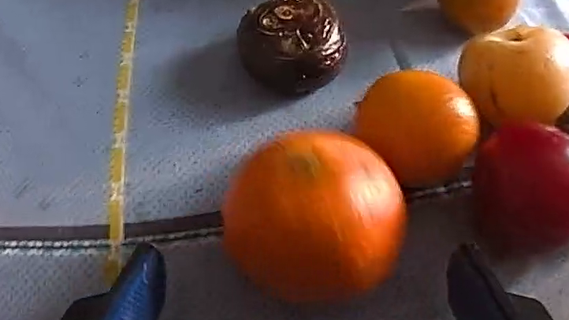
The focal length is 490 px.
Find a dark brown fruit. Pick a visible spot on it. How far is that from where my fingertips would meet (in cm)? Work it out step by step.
Where the fingertips would meet: pixel (304, 255), depth ≈ 13.1 cm
Dark brown fruit: pixel (292, 46), depth ≈ 16.2 cm
Ahead = object depth − fingertip depth = 16.2 − 13.1 = 3.1 cm
Right of the fingertips ≈ -0.4 cm
Down from the fingertips ≈ -6.3 cm
Straight-line distance = √(ahead² + right² + down²) = √(3.1² + (-0.4)² + (-6.3)²) = 7.0 cm
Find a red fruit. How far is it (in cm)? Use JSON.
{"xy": [533, 174], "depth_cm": 11.7}
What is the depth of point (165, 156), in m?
0.155
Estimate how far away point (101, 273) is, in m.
0.128
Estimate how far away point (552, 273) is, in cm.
13.1
